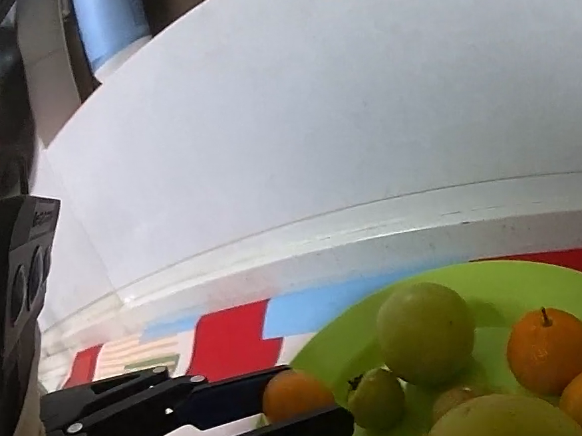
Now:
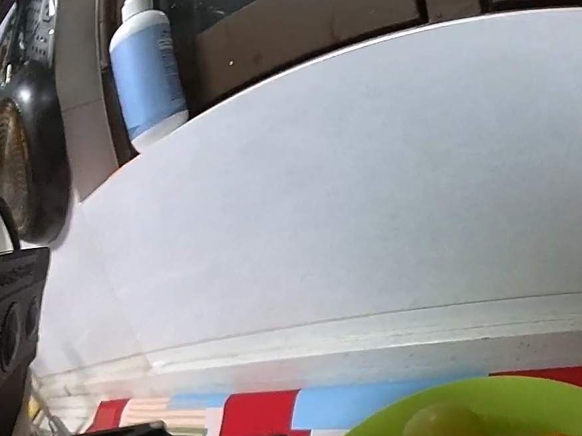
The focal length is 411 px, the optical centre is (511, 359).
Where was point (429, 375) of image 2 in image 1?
[405, 269]
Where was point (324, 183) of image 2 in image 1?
[291, 77]
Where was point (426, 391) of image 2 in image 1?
[403, 283]
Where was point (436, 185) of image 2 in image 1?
[409, 66]
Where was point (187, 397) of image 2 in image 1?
[159, 327]
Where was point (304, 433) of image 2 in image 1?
[277, 341]
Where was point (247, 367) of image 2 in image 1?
[217, 284]
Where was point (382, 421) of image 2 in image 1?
[356, 317]
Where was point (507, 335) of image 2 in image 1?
[488, 219]
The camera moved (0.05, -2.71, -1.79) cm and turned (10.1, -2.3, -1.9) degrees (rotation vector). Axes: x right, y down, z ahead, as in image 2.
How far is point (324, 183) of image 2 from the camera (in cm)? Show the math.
Same point in image 1: (291, 77)
Lens distortion: too large to triangulate
Estimated depth ~ 22.8 cm
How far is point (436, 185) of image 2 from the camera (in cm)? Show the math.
Same point in image 1: (409, 66)
Lens distortion: too large to triangulate
Estimated depth ~ 23.1 cm
